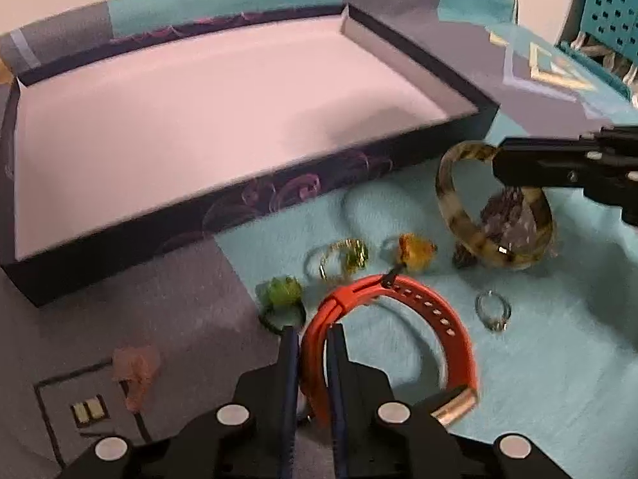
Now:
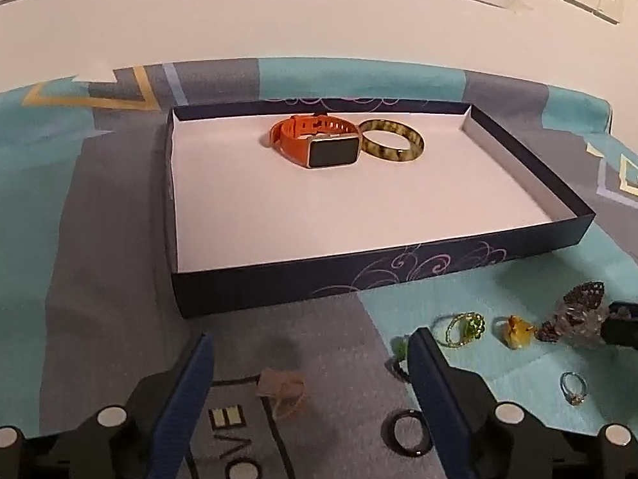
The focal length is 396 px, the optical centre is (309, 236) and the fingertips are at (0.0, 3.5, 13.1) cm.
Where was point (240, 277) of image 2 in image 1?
[78, 249]
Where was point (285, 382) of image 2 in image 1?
[135, 362]
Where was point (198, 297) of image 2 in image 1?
[40, 282]
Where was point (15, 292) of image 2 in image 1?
out of view
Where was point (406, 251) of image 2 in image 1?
[260, 178]
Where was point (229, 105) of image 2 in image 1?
[75, 56]
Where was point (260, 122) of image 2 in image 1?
[111, 65]
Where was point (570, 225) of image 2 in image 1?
[472, 121]
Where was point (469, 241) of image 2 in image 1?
[341, 155]
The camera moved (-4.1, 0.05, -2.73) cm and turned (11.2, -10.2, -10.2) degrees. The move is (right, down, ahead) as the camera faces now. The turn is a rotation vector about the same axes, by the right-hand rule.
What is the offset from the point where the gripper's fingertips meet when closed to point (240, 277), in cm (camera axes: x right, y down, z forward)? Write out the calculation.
Same point in image 1: (78, 249)
Lens distortion: too large to triangulate
Depth by eye ≈ 17.9 cm
Right of the camera = (x - centre x) × depth / focal length = (240 - 309) × 17.9 / 396 = -3.1 cm
Down from the camera = (y - centre y) × depth / focal length = (277 - 236) × 17.9 / 396 = 1.9 cm
From the fingertips = (right, down, depth) - fingertips = (-3.1, 1.9, 17.9) - (0.0, 3.5, 13.1) = (-3.1, -1.6, 4.8) cm
Between the fingers? no
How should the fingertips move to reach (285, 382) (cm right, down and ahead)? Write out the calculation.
Same point in image 1: (135, 362)
Lens distortion: too large to triangulate
Depth by eye ≈ 16.8 cm
Right of the camera ≈ -1.1 cm
Down from the camera ≈ 6.5 cm
From the fingertips = (right, down, depth) - fingertips = (-1.1, 6.5, 16.8) - (0.0, 3.5, 13.1) = (-1.1, 3.0, 3.7) cm
Between the fingers? no
